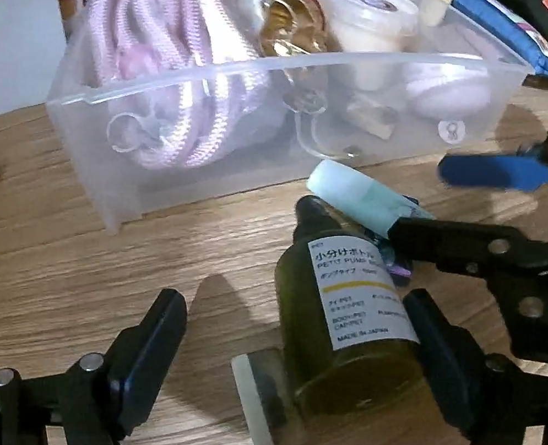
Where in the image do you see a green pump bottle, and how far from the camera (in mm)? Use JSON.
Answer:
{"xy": [343, 318], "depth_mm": 87}

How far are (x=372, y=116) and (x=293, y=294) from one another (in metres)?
0.095

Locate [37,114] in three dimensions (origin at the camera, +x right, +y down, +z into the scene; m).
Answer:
(-0.177, -0.076, 0.197)

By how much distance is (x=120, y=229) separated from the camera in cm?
15.2

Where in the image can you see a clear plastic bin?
[206,158]

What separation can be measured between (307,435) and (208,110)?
0.408 ft

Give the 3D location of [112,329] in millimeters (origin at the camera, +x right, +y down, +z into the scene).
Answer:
(-67, 45, 124)

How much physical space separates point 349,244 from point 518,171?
3.92 inches

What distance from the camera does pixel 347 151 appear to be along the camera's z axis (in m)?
0.169

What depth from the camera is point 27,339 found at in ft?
0.377

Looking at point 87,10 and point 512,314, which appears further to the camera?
point 87,10

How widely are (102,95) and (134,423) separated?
9.4cm

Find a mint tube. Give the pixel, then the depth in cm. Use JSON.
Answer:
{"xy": [360, 194], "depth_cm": 14.7}

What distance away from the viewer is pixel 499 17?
26.5cm

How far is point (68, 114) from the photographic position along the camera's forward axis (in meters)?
0.091

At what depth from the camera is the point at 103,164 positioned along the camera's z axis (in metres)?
0.117

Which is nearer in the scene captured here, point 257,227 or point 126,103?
point 126,103

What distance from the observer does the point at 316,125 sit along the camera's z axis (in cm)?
14.4

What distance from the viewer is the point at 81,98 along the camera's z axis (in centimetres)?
8.9

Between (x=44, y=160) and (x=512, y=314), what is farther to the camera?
(x=44, y=160)
